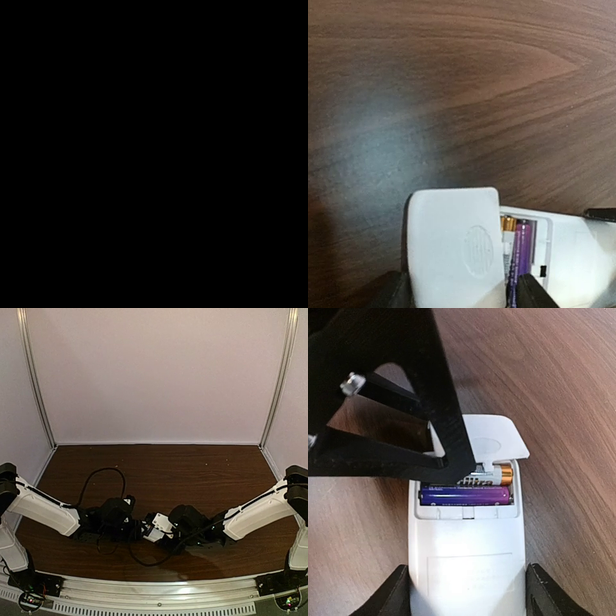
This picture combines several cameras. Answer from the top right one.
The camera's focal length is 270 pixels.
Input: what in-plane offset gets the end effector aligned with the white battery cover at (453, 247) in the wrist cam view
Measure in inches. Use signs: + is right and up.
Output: [-0.1, +0.6]
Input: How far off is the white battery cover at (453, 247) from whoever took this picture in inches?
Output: 3.7
